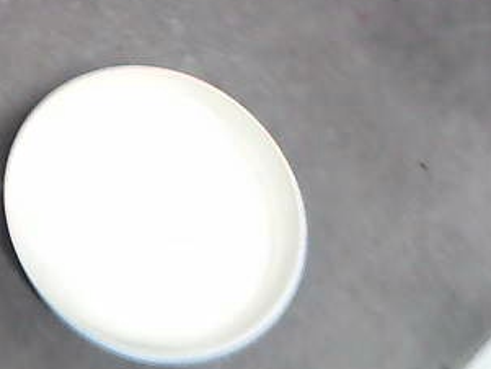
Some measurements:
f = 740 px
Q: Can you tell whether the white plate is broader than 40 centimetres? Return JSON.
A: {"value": false}
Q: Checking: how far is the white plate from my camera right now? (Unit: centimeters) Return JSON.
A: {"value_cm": 50.5}
